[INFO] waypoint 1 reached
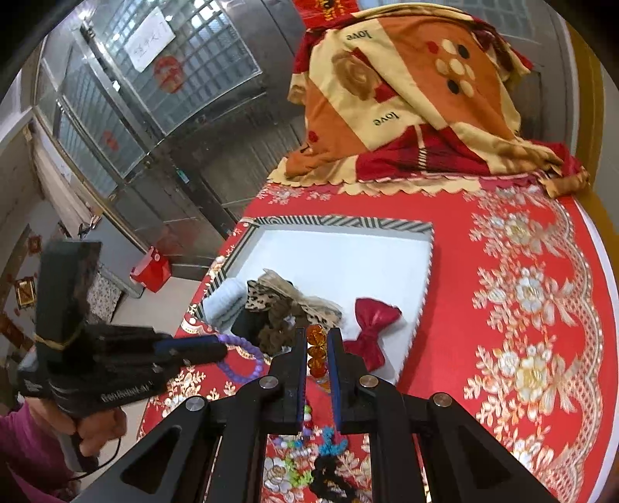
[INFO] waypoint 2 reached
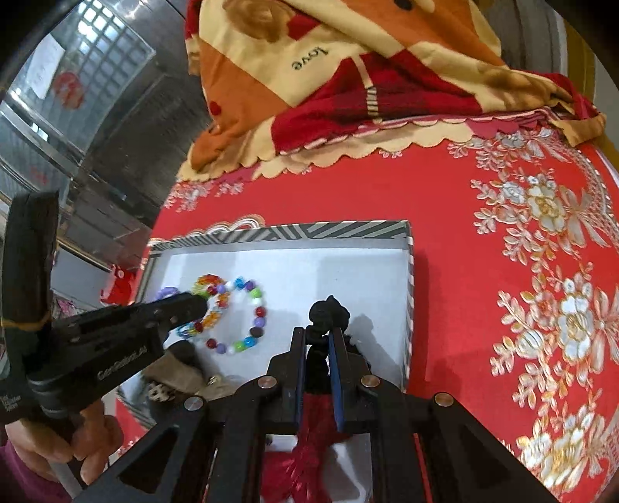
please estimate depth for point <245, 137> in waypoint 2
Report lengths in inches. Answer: The depth is 12.1 in.
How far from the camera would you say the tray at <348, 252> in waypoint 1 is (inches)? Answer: Maybe 14.1 in.
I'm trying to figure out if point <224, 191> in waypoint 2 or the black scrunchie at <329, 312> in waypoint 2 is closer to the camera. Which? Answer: The black scrunchie at <329, 312> in waypoint 2 is the nearer one.
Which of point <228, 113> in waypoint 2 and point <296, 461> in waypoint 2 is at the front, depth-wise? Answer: Point <296, 461> in waypoint 2 is the nearer one.
